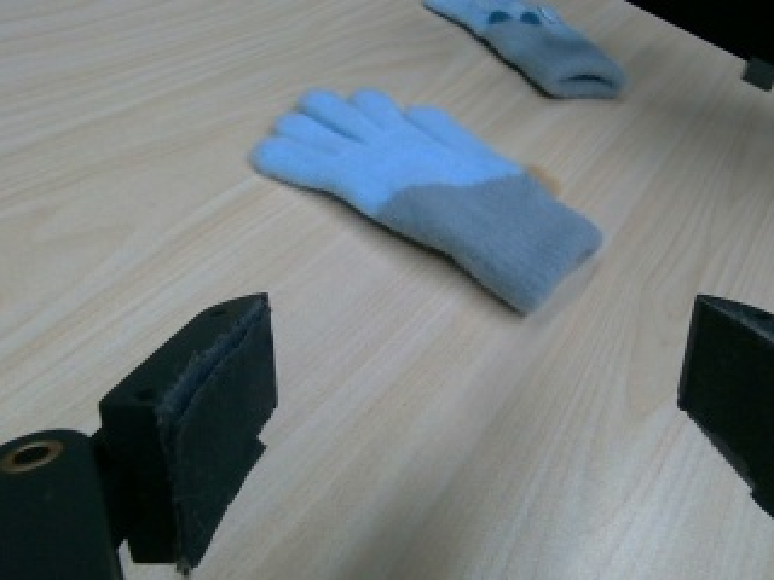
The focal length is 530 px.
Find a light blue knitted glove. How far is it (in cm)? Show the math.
Location: (395, 160)
Opposite edges: (295, 111), (576, 262)
Apparent span = √((576 − 295)² + (262 − 111)²) = 319 px
Real span ≈ 13.0 cm
Distance = focal length × real span / apparent span = 530 × 13.0 / 319 = 21.6 cm
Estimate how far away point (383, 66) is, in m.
0.27
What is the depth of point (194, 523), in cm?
6.9
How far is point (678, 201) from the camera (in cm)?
25.4
